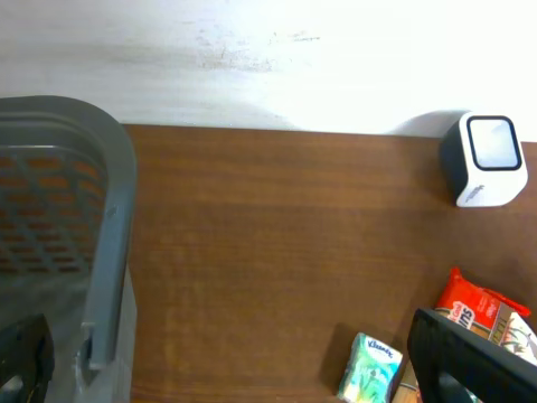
Operator: From the tips of the fingers, how far forward along the approach axis is the grey basket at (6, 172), in mm? Number only.
Robot: 189
Operator: So is the grey basket left of the fingers, or right of them?
Robot: left
